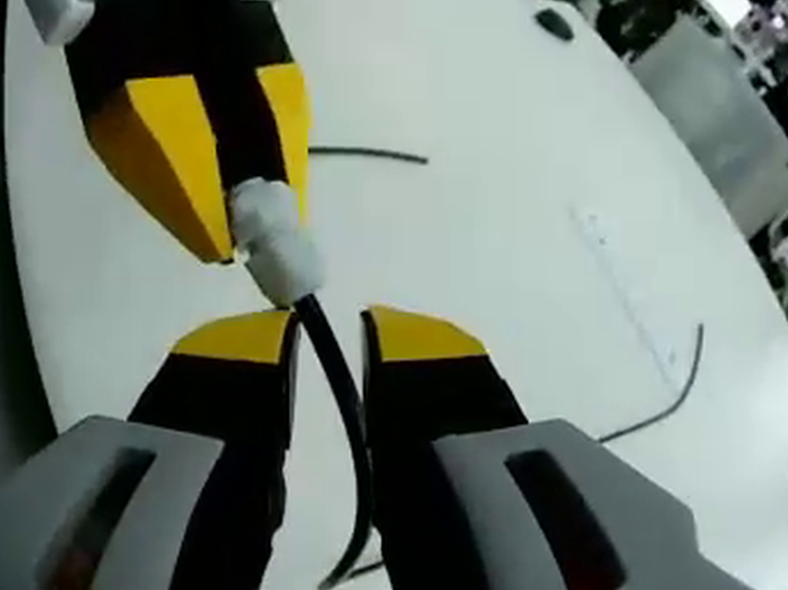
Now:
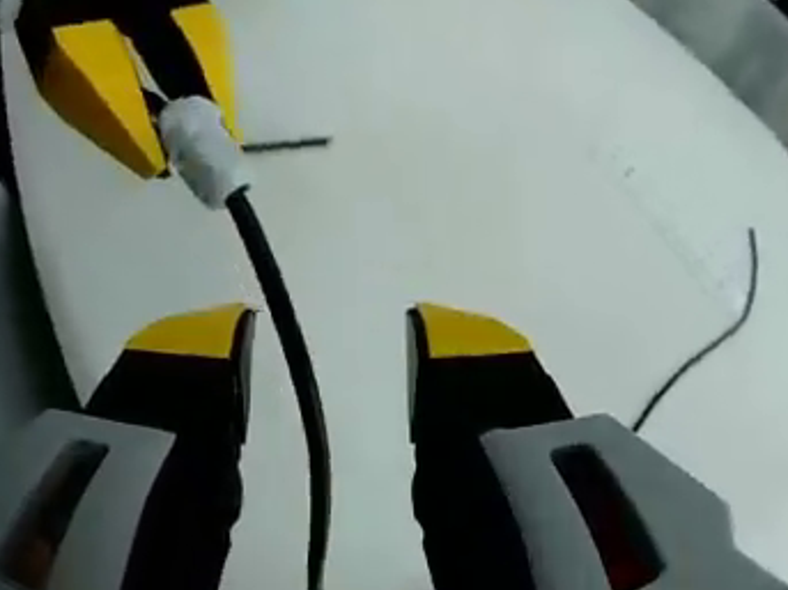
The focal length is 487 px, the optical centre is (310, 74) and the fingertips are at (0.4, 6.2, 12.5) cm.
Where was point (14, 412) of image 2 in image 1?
out of view
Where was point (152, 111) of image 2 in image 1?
[225, 187]
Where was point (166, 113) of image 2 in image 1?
[242, 196]
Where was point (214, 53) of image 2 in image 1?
[295, 127]
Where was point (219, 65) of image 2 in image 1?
[297, 140]
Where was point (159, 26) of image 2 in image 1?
[240, 85]
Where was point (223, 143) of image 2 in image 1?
[298, 237]
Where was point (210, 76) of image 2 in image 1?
[287, 153]
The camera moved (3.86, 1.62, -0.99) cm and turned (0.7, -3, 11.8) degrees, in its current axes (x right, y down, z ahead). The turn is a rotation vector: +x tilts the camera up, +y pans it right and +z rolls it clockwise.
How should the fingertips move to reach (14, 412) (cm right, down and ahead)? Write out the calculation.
Same point in image 1: out of view, so can't triangulate
Depth by eye ≈ 20.0 cm
Right of the camera ≈ -17.9 cm
Down from the camera ≈ 20.5 cm
Offset = (right, down, depth) − fingertips = (-17.9, 20.5, 20.0) − (0.4, 6.2, 12.5) = (-18.3, 14.3, 7.5) cm
Between the fingers? no
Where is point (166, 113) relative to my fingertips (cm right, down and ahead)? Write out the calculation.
Same point in image 1: (242, 196)
Lens distortion: small
With the camera's turn undone = (242, 196) rotated by (-0.7, 3, -11.8) degrees = (294, 210)
Shift in x = 294 − 166 = 128 px
Pixels from centre = 294 − 310 = -16 px
Depth = (focal length × move right − pixels from centre × move ahead) / shift = (487 × 3.86 − (-16) × (-0.99)) / 128 = (1879.82 − 15.84) / 128 = 1863.98 / 128 = 14.6 cm
Right of the camera = (x − centre x) × depth / focal length = (166 − 310) × 14.6 / 487 = -4.3 cm
Down from the camera = (y − centre y) × depth / focal length = (113 − 74) × 14.6 / 487 = 1.2 cm
Offset = (right, down, depth) − fingertips = (-4.3, 1.2, 14.6) − (0.4, 6.2, 12.5) = (-4.7, -5.0, 2.1) cm
Between the fingers? no
